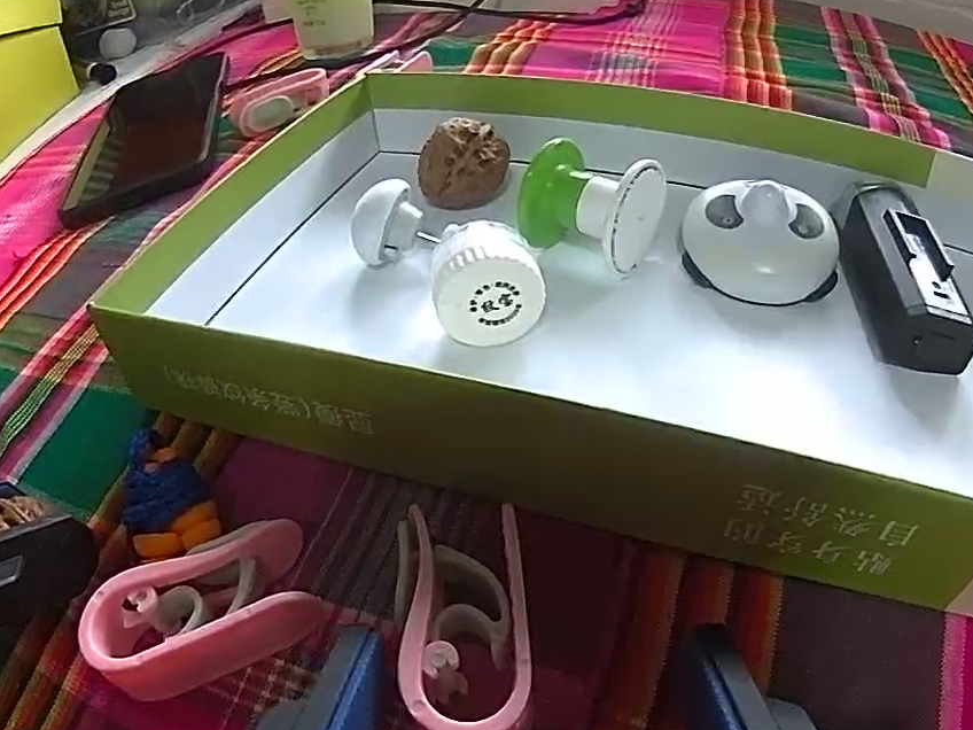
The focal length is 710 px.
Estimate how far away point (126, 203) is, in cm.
25.1
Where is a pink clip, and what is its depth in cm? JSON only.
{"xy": [216, 635], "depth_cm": 11.4}
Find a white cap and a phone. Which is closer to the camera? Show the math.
White cap: pixel (483, 272), depth ≈ 15.9 cm
Phone: pixel (152, 147), depth ≈ 26.8 cm
Depths: 15.9 < 26.8
Closer: white cap
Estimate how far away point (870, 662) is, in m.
0.121
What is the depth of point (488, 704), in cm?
12.0
